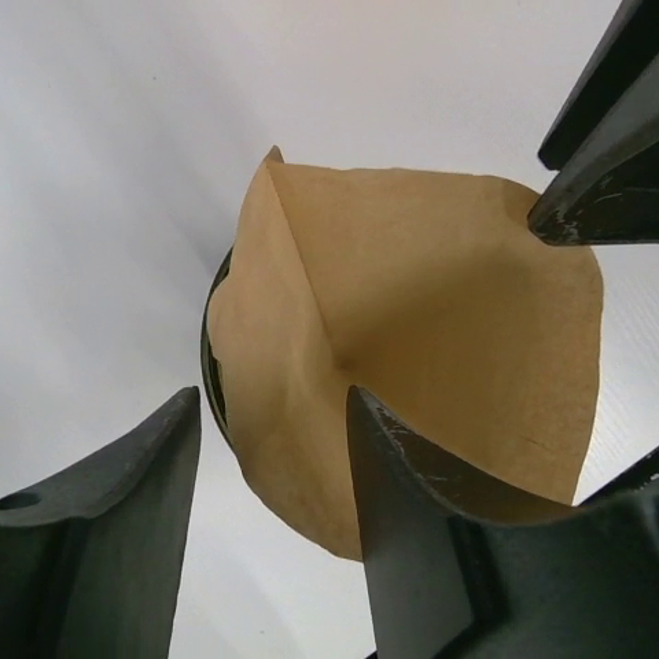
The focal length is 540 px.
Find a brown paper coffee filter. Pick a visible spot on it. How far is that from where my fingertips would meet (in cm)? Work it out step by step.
Where the fingertips would meet: at (272, 397), depth ≈ 14.9 cm
Brown paper coffee filter: at (404, 284), depth ≈ 16.0 cm
Ahead = object depth − fingertip depth = 16.0 − 14.9 = 1.1 cm
Right of the fingertips ≈ 3.9 cm
Down from the fingertips ≈ -3.2 cm
Total distance = √(ahead² + right² + down²) = √(1.1² + 3.9² + (-3.2)²) = 5.2 cm
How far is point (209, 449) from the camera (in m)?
0.362
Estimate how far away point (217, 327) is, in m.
0.132
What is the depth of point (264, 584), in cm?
36.3
